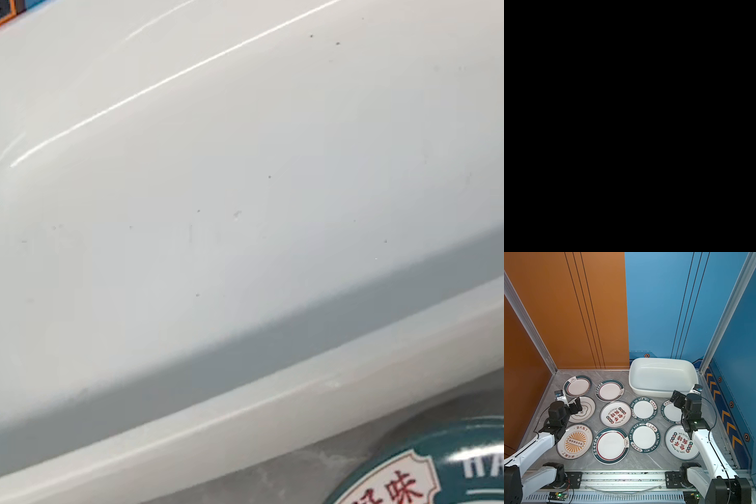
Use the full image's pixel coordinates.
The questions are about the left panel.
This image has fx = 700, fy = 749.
Of the plastic bin at (244, 195) and pixel (21, 195), the one sitting further away is pixel (21, 195).
Pixel (436, 161) lies at roughly 14.6 inches from the camera.
Pixel (370, 257) sits 14.1 inches from the camera.
Taking depth into account, the plastic bin at (244, 195) and pixel (370, 257) are 3.9 inches apart.
